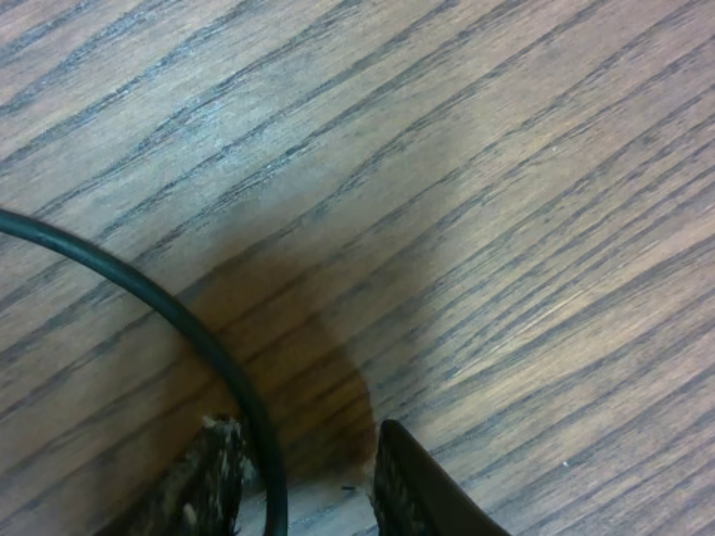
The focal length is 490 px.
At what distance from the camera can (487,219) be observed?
0.344 feet

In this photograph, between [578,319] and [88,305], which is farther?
[578,319]

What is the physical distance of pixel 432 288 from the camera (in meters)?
0.10

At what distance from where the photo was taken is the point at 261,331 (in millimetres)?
96

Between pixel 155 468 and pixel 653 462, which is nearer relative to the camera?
pixel 155 468

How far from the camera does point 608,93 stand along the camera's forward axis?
0.11 meters

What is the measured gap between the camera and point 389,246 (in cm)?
10.1

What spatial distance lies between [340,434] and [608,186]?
0.08 meters

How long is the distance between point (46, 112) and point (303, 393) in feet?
0.24

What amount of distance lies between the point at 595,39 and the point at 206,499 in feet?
0.39

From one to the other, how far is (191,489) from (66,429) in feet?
0.14

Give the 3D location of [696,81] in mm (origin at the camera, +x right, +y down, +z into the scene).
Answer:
(75, -41, 113)

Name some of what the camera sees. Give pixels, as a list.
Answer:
- thin cord (94,259)

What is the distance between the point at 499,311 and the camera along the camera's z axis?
10.6cm

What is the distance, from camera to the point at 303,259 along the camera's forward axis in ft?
0.32

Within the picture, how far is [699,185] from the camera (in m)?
0.12

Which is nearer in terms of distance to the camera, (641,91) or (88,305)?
(88,305)

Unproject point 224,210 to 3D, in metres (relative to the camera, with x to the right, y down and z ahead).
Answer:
(-0.026, -0.011, 0.094)
